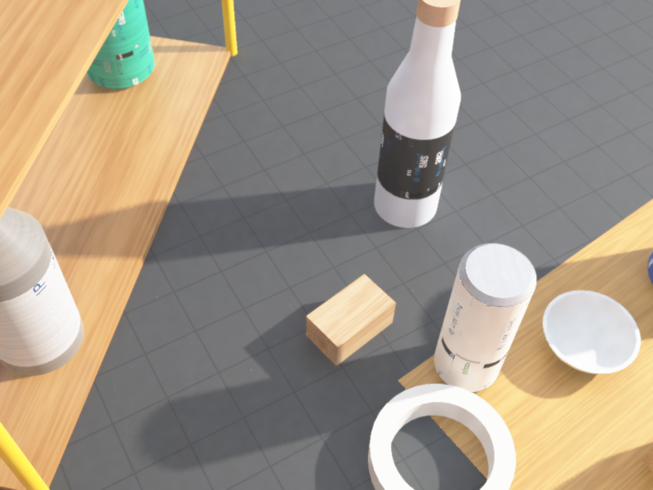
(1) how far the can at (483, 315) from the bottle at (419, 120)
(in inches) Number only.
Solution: 6.8
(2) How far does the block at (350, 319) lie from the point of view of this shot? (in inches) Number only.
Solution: 24.5
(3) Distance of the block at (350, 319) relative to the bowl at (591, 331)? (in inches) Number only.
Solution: 8.1
